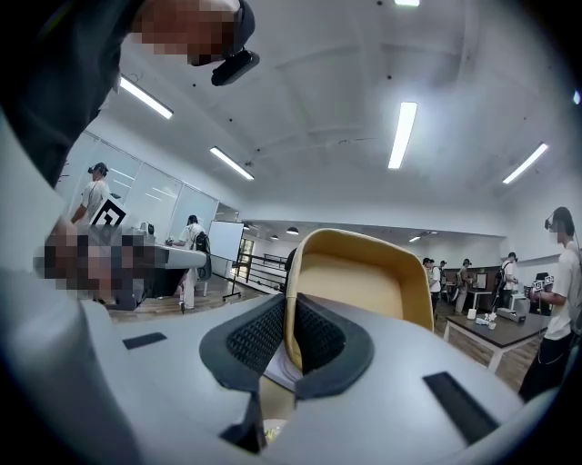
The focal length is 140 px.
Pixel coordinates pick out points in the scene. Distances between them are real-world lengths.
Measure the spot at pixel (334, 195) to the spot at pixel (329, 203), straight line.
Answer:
0.26 m
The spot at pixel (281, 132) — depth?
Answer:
2.79 m
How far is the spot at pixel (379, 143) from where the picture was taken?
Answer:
2.45 m
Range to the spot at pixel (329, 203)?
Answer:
3.60 m
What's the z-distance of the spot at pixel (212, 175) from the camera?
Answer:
3.72 m
